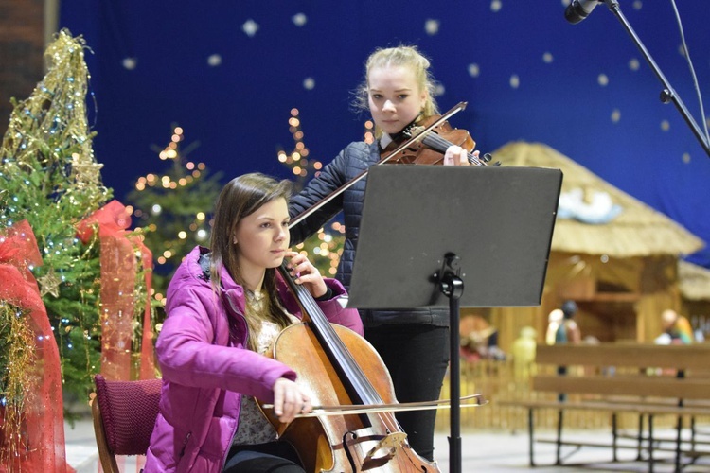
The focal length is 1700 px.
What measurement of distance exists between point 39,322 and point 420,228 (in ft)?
5.30

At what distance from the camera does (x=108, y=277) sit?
6.47m

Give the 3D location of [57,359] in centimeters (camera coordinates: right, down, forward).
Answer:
(-84, 35, 482)

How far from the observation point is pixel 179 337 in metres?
3.41

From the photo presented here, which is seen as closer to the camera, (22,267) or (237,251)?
(237,251)

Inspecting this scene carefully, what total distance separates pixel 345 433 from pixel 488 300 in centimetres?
44

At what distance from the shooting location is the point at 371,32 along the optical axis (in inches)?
573

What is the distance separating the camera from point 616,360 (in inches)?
472

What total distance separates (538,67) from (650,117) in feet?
8.88

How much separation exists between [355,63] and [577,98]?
17.1ft

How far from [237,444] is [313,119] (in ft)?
38.8

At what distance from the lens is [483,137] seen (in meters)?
19.4

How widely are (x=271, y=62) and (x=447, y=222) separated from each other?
11759mm

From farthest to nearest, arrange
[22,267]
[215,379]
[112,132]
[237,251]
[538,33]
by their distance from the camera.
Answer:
[538,33]
[112,132]
[22,267]
[237,251]
[215,379]

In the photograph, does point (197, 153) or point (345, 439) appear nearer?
point (345, 439)

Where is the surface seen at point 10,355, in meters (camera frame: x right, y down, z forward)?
(-0.96, 0.33, 4.74)

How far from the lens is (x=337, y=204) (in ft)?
15.8

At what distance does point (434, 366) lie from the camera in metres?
4.54

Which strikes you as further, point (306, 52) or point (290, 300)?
point (306, 52)

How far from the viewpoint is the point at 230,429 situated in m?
3.64

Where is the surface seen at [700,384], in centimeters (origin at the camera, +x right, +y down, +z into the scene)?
(212, 91, 1048)

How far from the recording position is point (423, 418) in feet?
14.6

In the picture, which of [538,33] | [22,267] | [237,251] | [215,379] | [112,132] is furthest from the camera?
[538,33]
